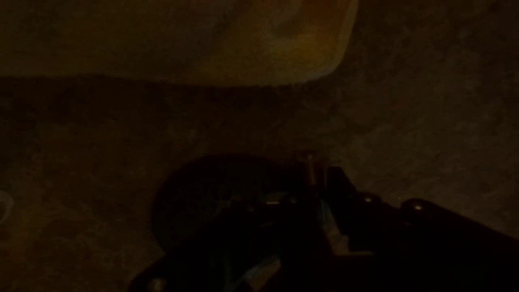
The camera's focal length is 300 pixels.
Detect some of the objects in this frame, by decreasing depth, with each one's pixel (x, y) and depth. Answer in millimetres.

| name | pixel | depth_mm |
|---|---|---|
| black round object | [194, 195] | 164 |
| yellow towel | [215, 42] | 124 |

